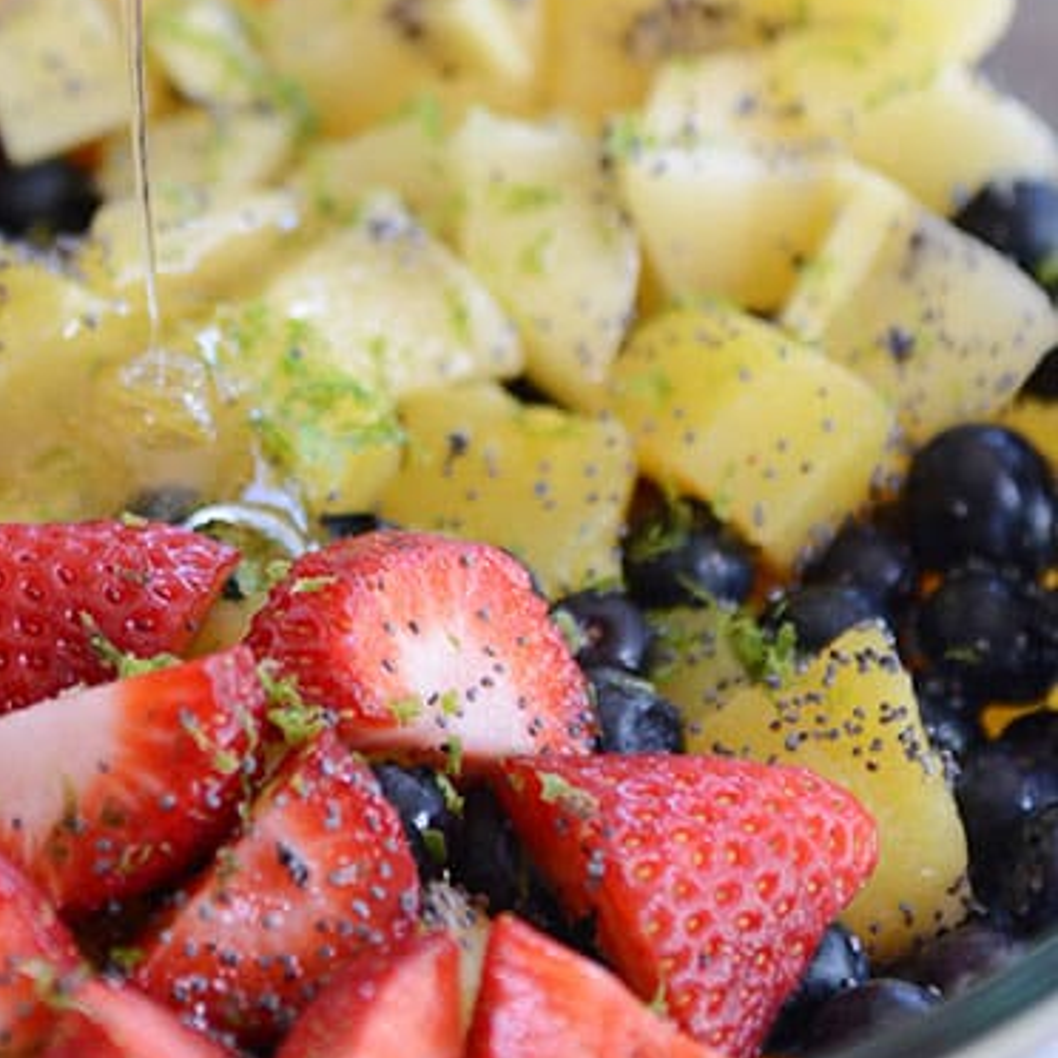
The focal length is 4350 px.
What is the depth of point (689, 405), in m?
0.362
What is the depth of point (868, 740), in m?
0.329
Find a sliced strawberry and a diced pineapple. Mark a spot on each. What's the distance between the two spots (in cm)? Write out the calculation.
Sliced strawberry: at (12, 607), depth ≈ 31.7 cm
Diced pineapple: at (874, 766), depth ≈ 32.7 cm
Difference across the image ≈ 6.6 cm
Depth difference = 32.7 - 31.7 = 1.0 cm
Distance = sqrt(difference across the image^2 + depth difference^2) = sqrt(6.6^2 + 1.0^2) = 6.7 cm
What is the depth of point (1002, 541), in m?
0.354
